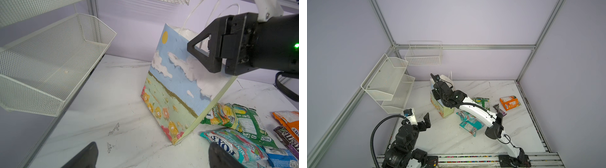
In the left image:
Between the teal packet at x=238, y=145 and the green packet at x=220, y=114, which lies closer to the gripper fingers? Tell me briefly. That's the teal packet.
